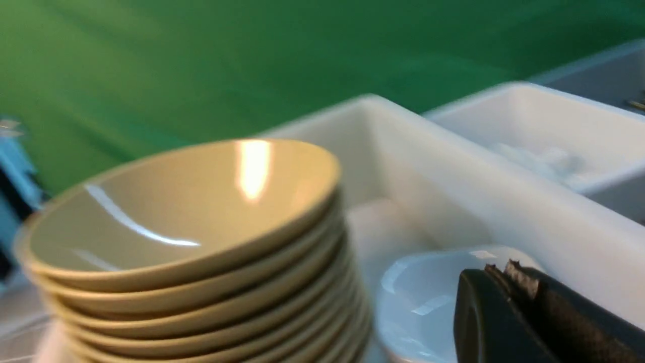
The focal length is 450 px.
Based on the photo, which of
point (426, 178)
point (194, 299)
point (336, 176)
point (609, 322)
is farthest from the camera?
point (426, 178)

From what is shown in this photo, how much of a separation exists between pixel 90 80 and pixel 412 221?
0.48m

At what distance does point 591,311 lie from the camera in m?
0.09

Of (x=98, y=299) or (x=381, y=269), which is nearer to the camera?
(x=98, y=299)

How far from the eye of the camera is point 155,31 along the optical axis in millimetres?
614

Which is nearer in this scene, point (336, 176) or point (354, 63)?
point (336, 176)

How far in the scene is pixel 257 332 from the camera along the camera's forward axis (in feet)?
0.84

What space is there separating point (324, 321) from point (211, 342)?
0.07 meters

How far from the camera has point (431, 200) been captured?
533mm

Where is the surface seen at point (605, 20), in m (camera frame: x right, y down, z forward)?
(0.425, -0.252, 0.690)

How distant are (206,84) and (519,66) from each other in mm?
471

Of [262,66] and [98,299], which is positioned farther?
[262,66]

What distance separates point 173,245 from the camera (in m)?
0.39

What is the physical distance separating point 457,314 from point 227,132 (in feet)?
1.98

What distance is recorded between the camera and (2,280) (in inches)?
31.17

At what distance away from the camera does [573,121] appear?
22.81 inches

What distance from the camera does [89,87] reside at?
633 millimetres

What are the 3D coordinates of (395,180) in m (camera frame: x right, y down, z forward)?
(0.100, -0.010, 0.636)

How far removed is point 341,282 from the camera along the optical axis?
0.32 metres

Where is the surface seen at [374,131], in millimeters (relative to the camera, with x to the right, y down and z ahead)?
(72, -80, 652)

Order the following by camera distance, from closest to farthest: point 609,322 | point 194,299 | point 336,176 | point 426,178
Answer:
point 609,322 → point 194,299 → point 336,176 → point 426,178

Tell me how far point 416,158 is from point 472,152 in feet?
0.39

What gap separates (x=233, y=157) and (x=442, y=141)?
0.21m
